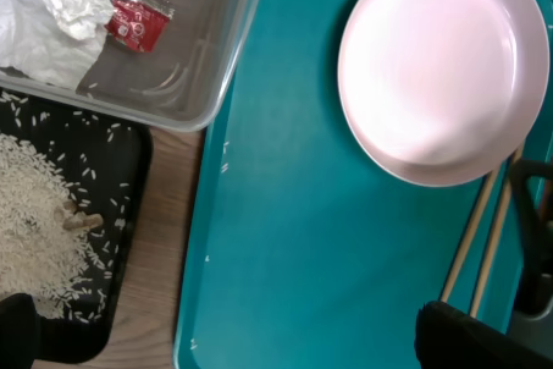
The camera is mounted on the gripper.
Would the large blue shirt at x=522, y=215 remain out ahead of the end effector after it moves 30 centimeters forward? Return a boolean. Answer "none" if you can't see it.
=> none
